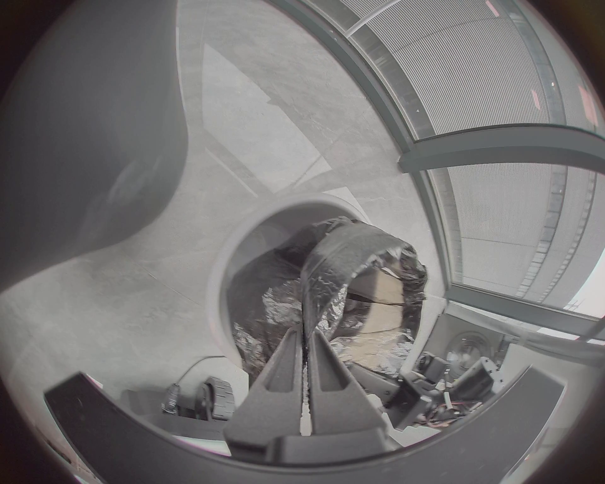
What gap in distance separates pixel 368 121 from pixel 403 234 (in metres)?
0.517

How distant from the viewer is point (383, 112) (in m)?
0.532

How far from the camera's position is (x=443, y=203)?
76.4 cm

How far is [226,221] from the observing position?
1.097 feet

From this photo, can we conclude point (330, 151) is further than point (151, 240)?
Yes

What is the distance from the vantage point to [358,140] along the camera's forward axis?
49.6cm

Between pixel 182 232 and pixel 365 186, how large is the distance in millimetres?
554

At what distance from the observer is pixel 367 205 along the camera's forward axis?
545 mm

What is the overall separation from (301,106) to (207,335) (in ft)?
2.165

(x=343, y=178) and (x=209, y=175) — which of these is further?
(x=343, y=178)

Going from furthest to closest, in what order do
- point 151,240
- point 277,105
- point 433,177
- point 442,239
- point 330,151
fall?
point 442,239 > point 433,177 > point 330,151 > point 277,105 > point 151,240

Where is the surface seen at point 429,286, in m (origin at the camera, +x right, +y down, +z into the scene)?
(0.943, 0.323, 0.995)

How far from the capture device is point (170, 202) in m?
0.270

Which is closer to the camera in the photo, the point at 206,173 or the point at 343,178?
the point at 206,173

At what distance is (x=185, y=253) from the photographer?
298mm

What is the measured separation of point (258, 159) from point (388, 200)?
52.7cm

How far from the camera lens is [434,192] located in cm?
75.3

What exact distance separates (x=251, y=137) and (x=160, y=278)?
37.6 centimetres

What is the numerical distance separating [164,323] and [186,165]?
0.353 m

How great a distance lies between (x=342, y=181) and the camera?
479mm

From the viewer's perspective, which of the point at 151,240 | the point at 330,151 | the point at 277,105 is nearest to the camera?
the point at 151,240

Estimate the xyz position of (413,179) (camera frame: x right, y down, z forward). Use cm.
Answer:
(57.5, -33.3, 70.8)

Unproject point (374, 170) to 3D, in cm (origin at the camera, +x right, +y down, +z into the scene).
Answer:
(27.2, -27.5, 55.0)
